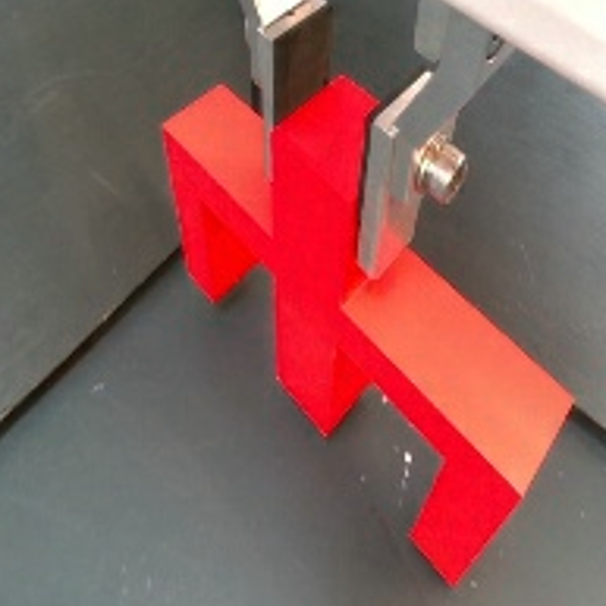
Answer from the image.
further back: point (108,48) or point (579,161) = point (108,48)
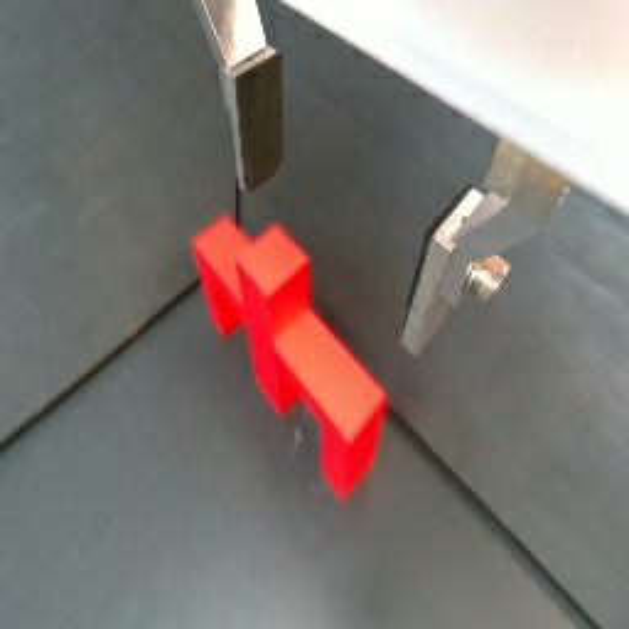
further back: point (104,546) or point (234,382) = point (234,382)
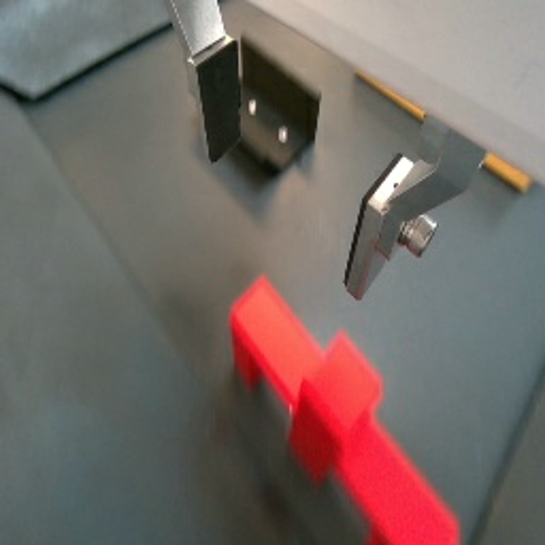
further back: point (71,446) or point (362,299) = point (362,299)
